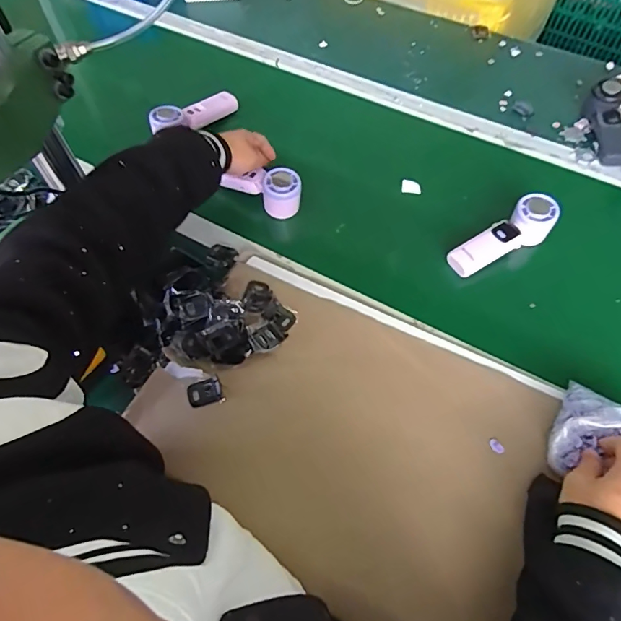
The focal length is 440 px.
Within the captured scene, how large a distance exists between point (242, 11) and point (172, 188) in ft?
2.570

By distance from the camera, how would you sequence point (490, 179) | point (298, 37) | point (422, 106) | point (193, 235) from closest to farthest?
point (193, 235) < point (490, 179) < point (422, 106) < point (298, 37)

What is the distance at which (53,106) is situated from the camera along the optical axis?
451 millimetres

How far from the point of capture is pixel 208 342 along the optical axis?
53.1cm

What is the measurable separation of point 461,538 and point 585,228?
0.628 m

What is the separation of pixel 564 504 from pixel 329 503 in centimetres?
22.9

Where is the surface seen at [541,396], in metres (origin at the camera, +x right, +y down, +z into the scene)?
(0.269, 0.099, 0.513)

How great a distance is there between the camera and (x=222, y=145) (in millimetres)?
589

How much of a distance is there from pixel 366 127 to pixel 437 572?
0.651 metres

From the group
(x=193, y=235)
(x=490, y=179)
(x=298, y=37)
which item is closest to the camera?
(x=193, y=235)

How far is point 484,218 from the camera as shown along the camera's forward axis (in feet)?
2.342

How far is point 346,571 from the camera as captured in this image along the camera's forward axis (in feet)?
1.470

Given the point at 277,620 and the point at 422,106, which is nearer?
the point at 277,620

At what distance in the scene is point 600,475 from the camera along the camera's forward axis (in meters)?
0.407

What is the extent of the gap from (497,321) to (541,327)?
84mm

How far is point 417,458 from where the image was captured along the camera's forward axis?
1.630 feet

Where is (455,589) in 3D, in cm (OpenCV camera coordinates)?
(13.7, 26.4, 41.9)

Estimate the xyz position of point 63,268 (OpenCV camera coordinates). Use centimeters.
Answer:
(-19.0, -3.2, 33.9)

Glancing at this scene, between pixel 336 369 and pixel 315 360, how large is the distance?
0.095 feet

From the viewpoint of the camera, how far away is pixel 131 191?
1.472 ft

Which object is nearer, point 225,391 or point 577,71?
point 225,391

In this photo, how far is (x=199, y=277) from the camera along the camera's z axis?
0.597 meters

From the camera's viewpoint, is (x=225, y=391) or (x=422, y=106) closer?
(x=225, y=391)
